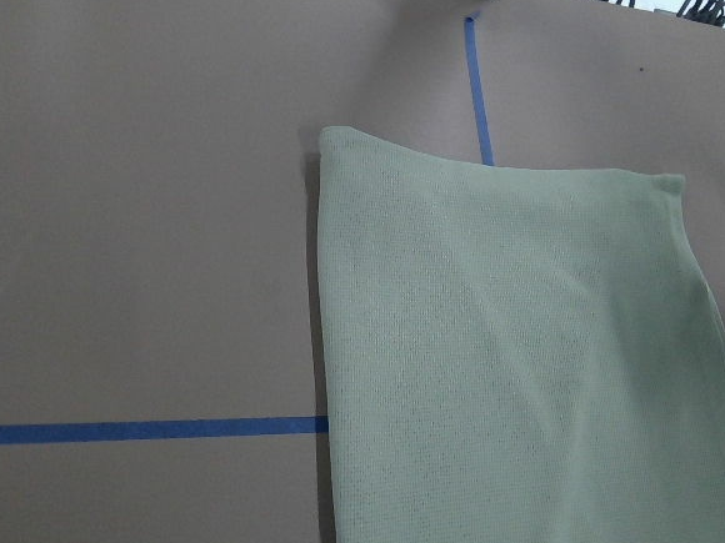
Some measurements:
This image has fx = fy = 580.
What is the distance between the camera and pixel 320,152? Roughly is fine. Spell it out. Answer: sixteen inches
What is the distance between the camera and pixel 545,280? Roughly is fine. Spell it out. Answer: seventeen inches
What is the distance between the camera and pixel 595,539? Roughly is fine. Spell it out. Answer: fifteen inches
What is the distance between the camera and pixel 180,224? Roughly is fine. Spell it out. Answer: fourteen inches
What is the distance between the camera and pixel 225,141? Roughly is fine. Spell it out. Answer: fifteen inches
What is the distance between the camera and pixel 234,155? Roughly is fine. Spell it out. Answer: fifteen inches
